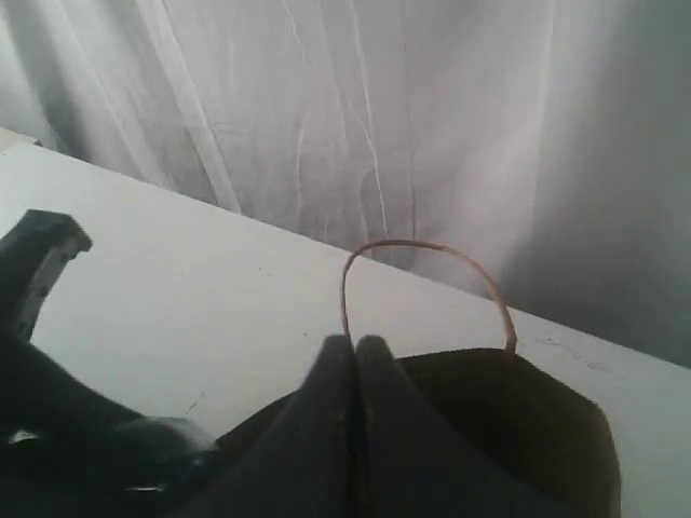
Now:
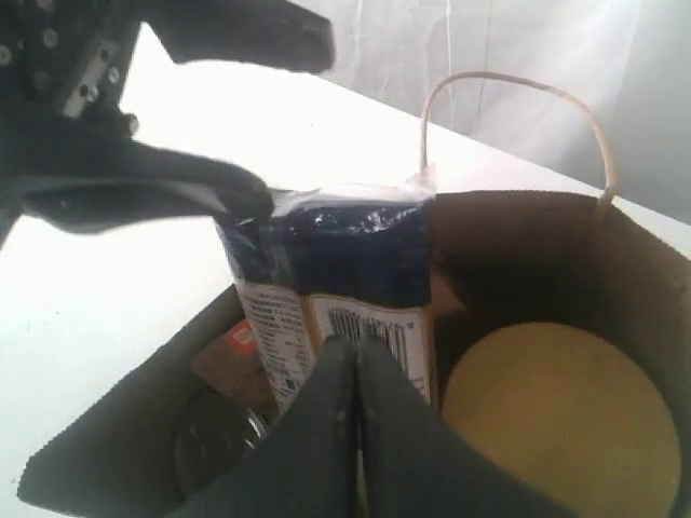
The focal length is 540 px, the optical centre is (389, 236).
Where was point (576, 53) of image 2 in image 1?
[489, 199]
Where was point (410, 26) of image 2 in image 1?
[344, 177]
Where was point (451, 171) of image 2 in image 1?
[391, 308]
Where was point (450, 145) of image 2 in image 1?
[388, 283]
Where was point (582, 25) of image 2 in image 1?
[490, 177]
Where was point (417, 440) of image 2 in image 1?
on the gripper
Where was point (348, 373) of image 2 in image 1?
on the gripper
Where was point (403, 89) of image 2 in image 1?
[342, 230]
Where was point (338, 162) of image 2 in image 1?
[283, 304]
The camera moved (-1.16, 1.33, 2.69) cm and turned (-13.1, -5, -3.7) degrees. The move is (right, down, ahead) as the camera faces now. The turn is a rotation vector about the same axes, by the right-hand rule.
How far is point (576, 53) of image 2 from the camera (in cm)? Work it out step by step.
Same point in image 1: (489, 199)
Lens distortion: too large to triangulate
Depth ≈ 57.3 cm
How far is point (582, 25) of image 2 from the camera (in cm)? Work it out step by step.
Same point in image 1: (490, 177)
Lens distortion: too large to triangulate
Depth ≈ 54.8 cm
